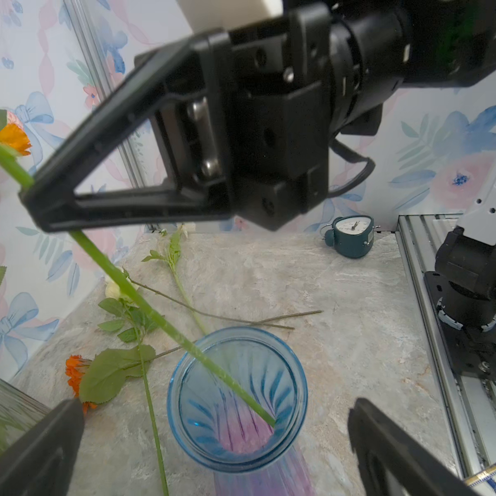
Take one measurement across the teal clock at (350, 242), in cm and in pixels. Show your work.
Physical size: about 8.8 cm
Edges: (347, 217), (352, 257)
Size in the image = sqrt((352 - 347)^2 + (257 - 217)^2) = 40 px
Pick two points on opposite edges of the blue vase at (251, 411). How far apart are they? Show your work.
Physical size: about 9.4 cm
Edges: (169, 418), (306, 408)
Size in the image = sqrt((306 - 169)^2 + (418 - 408)^2) = 137 px
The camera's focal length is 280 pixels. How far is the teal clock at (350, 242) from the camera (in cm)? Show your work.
Distance = focal length * physical size / size in the image = 280 * 8.8 / 40 = 61.6 cm
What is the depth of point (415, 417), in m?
0.35
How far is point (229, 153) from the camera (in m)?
0.11
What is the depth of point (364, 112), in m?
0.15
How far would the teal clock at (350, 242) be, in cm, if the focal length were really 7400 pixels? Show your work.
Distance = focal length * physical size / size in the image = 7400 * 8.8 / 40 = 1628.0 cm
